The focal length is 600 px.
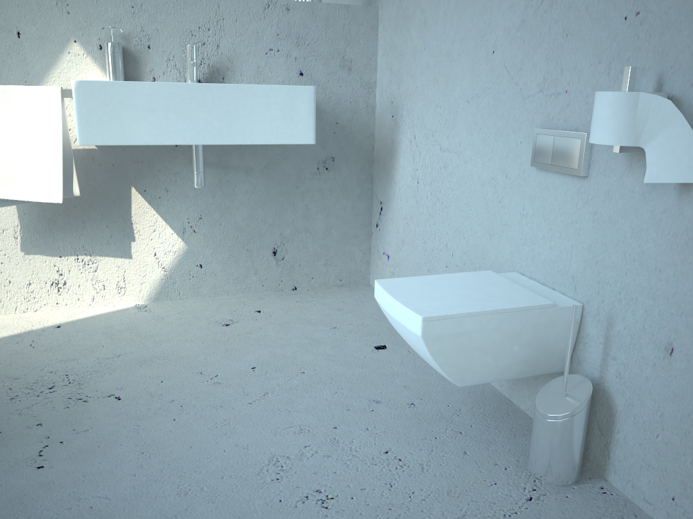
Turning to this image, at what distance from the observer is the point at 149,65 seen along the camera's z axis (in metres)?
2.30

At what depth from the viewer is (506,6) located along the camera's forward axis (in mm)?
1672

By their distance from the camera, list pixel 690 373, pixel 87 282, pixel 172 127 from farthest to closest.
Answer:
pixel 87 282 > pixel 172 127 > pixel 690 373

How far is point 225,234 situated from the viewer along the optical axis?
256cm

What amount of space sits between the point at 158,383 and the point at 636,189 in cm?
142

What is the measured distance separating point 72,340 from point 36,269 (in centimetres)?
41

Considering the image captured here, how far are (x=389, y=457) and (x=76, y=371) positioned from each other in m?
1.06

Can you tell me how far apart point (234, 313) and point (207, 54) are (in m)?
1.03

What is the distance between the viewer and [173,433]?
1573 mm

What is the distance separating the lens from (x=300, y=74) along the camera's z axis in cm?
249

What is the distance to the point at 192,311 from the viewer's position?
8.03 feet

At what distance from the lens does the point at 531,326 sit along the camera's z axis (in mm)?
1422

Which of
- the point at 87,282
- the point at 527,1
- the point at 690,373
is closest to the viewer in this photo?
the point at 690,373

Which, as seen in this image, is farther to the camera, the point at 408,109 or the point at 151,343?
the point at 408,109

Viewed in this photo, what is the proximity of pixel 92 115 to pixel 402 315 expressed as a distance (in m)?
1.23

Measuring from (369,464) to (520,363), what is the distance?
1.45ft

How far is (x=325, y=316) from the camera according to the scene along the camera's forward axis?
7.94ft

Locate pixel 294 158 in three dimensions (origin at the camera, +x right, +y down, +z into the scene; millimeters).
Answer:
(-222, -434, 2575)

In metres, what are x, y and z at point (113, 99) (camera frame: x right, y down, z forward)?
(-0.75, -0.52, 1.93)

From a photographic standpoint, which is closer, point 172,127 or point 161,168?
point 172,127

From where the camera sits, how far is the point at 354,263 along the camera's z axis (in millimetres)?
2797

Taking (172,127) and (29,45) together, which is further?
(29,45)

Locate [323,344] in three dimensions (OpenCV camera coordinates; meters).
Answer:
(-0.08, 0.31, 2.15)
